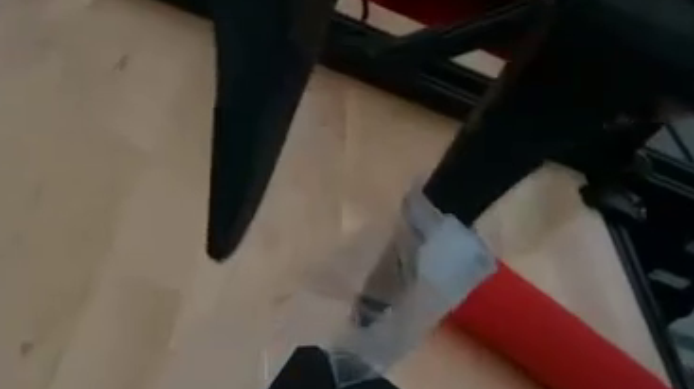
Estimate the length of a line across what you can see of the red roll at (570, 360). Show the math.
True size ≈ 3.9 cm
Edge pixels: (551, 388), (592, 331)
Size in the image = √((592 − 551)² + (388 − 331)²) = 70 px
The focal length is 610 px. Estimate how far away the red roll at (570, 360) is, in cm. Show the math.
Distance from the camera = focal length × true size ÷ size in the image = 610 × 3.9 ÷ 70 = 34.0 cm
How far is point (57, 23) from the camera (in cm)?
42.9
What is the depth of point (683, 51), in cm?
9.4
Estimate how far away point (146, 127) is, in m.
0.39
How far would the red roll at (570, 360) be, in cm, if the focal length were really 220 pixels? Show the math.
Distance from the camera = focal length × true size ÷ size in the image = 220 × 3.9 ÷ 70 = 12.3 cm
